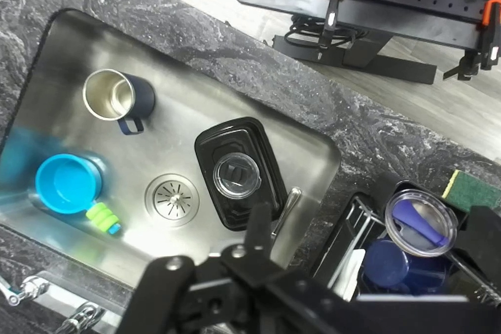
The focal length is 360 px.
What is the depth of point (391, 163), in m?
0.603
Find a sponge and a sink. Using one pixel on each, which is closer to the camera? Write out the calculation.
Sponge: pixel (474, 190), depth: about 59.2 cm
Sink: pixel (170, 147), depth: about 74.7 cm
Depths: 59.2 < 74.7
Answer: sponge
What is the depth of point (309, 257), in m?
0.627
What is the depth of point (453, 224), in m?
0.449
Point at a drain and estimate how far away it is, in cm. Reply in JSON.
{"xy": [171, 199], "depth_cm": 76.4}
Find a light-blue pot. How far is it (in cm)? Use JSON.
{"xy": [67, 184], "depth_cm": 75.5}
